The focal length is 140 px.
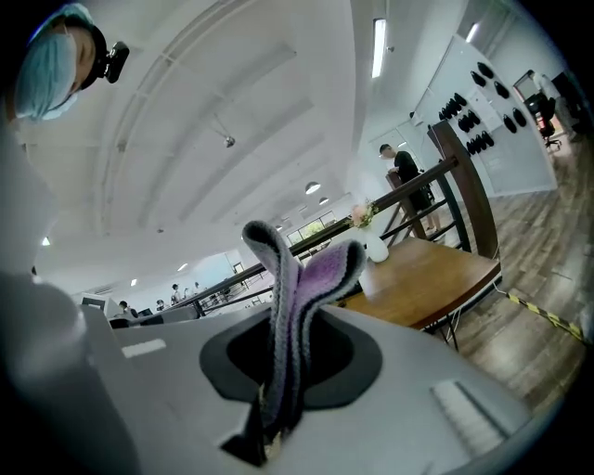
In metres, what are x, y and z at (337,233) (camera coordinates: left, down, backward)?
(-0.314, -0.019, -1.063)

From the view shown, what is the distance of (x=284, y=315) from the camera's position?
7.7cm

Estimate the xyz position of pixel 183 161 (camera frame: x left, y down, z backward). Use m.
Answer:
(2.742, -1.790, -2.623)

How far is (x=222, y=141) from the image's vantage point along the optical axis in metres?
2.775

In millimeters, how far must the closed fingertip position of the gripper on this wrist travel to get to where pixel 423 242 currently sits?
952

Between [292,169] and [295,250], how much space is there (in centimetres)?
451.0

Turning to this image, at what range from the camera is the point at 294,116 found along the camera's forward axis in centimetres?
297.5

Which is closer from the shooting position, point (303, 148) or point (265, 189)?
point (303, 148)

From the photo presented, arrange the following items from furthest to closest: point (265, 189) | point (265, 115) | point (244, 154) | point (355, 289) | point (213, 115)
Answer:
point (265, 189) > point (244, 154) > point (265, 115) > point (213, 115) > point (355, 289)

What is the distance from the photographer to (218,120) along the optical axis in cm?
219.4

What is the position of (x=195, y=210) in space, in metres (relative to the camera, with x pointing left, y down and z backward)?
(3.796, -0.964, -4.569)

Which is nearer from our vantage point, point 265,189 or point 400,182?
point 400,182

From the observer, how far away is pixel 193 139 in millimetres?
2285

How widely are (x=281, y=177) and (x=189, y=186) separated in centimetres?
315.0

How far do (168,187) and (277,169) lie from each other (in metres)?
3.469

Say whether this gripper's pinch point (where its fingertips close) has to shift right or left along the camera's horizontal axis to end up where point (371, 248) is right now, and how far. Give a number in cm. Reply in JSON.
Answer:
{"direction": "right", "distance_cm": 45.5}

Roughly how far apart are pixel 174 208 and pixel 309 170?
5051 millimetres

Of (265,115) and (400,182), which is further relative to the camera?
(265,115)

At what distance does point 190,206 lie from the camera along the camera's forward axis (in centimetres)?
424.5

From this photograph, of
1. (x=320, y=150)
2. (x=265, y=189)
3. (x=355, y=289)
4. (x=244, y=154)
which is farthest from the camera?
(x=265, y=189)

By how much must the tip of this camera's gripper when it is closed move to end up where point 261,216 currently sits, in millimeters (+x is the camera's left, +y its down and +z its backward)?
(1712, -984, -6549)

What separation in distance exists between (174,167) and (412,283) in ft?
14.604

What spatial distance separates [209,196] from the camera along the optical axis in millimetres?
4323

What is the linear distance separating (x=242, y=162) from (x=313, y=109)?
246.5 centimetres

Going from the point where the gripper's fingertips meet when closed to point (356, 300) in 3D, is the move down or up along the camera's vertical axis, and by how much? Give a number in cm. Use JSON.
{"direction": "down", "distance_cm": 23.5}

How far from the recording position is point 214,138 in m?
2.580

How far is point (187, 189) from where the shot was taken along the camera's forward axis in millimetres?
3514
